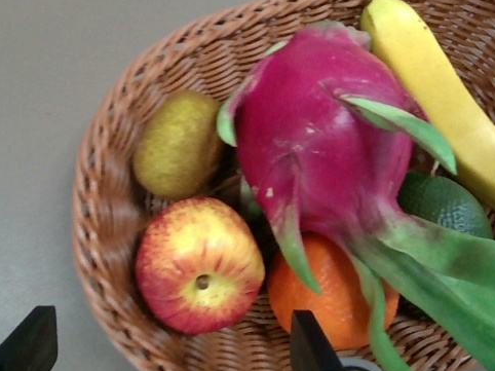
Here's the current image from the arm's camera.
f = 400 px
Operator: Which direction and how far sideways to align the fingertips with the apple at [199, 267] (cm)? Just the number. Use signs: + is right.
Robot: 1.0
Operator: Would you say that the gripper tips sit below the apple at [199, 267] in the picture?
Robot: yes
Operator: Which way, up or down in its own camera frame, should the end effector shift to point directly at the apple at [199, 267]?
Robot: up
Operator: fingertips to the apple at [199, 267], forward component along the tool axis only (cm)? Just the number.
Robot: 3.9
